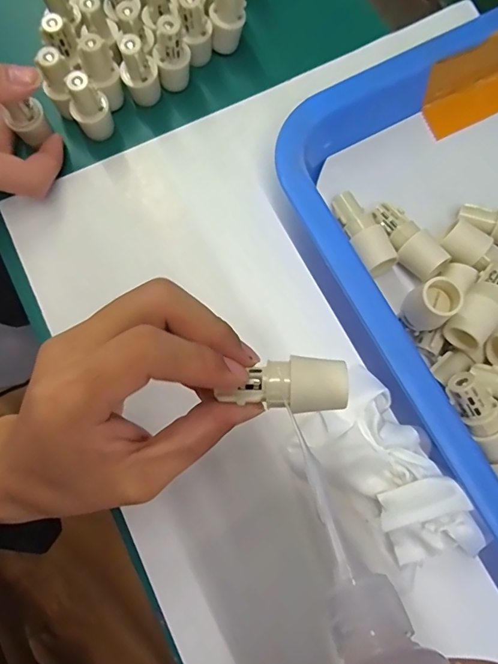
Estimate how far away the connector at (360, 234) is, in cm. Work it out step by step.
Edge pixels: (342, 192), (388, 270)
Actual span ~ 5.5 cm
Span in the image = sqrt((388 - 342)**2 + (270 - 192)**2) = 91 px
Focal length ~ 440 px
Distance from the camera = focal length * actual span / span in the image = 440 * 5.5 / 91 = 26.6 cm
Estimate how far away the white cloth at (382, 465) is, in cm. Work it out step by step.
Edge pixels: (349, 371), (485, 544)
Actual span ~ 11.7 cm
Span in the image = sqrt((485 - 349)**2 + (544 - 371)**2) = 220 px
Distance from the camera = focal length * actual span / span in the image = 440 * 11.7 / 220 = 23.4 cm
